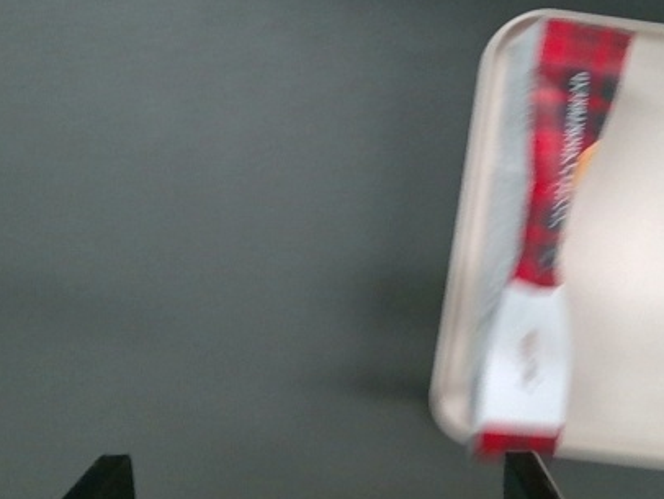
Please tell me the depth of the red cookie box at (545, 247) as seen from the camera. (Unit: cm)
28.7 centimetres
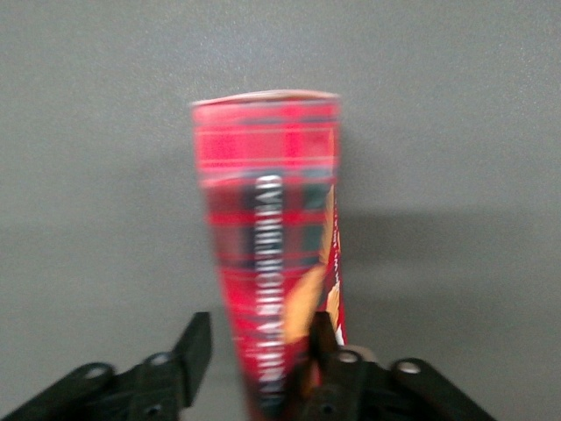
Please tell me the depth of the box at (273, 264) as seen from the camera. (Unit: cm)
12.3 centimetres
